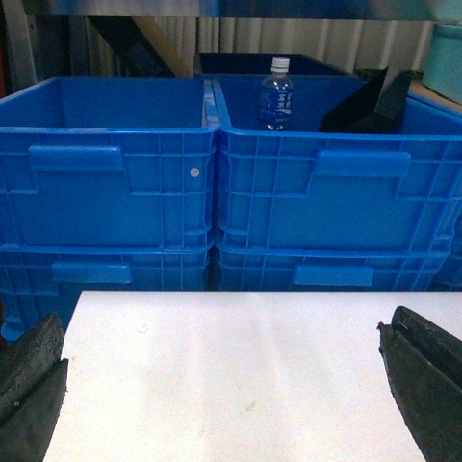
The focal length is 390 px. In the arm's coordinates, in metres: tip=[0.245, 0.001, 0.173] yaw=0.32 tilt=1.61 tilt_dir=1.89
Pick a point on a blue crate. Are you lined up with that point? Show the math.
Blue crate: pixel (238, 269)
Spot straight below the gripper: below the picture
Error right in the picture: about 0.053 m
Error up in the picture: about 0.360 m
Picture right, in the arm's axes = (cos(yaw), sin(yaw)) = (cos(0.32), sin(0.32)) = (0.949, 0.315)
Picture up, in the arm's axes = (-sin(yaw), cos(yaw)) = (-0.315, 0.949)
Move = error right * picture right + error up * picture up = 0.053 * (0.949, 0.315) + 0.360 * (-0.315, 0.949) = (-0.063, 0.358) m
Goal = tip + move = (0.245, 0.001) + (-0.063, 0.358) = (0.182, 0.359) m
Distance to move = sqrt((-0.063)^2 + 0.358^2) = 0.364 m
Lined up (within 0.02 m)? 0.364 >= 0.02, so no
